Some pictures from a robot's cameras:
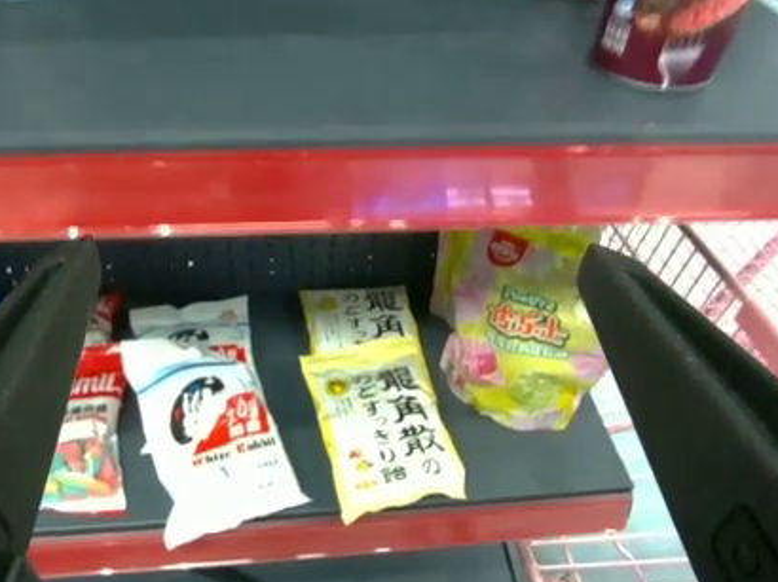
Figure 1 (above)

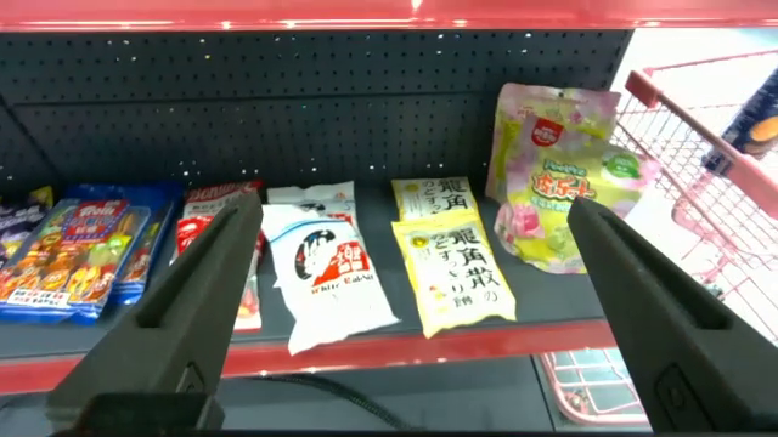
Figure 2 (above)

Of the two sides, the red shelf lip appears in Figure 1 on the left.
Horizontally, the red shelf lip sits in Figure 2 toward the left.
